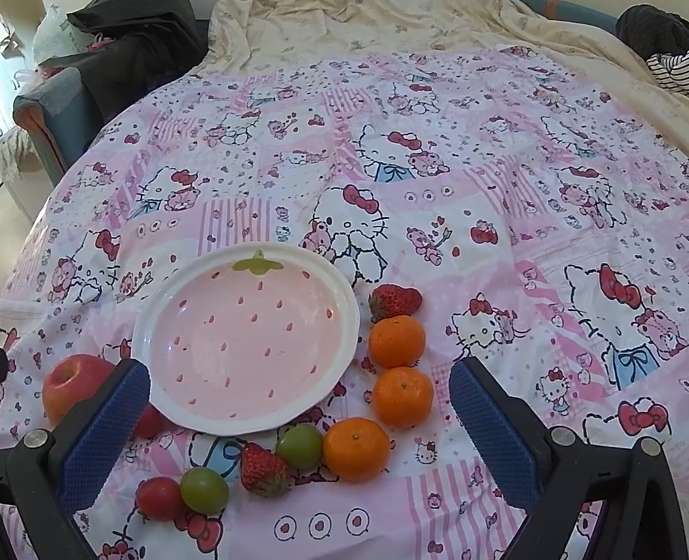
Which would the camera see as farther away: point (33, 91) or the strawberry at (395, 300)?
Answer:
Point (33, 91)
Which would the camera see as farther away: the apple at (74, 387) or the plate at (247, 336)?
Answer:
The plate
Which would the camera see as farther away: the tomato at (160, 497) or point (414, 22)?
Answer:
Point (414, 22)
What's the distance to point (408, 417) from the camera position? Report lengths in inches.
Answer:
9.1 inches
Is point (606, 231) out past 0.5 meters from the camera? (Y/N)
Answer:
N
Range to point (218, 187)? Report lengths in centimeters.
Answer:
44.8 centimeters
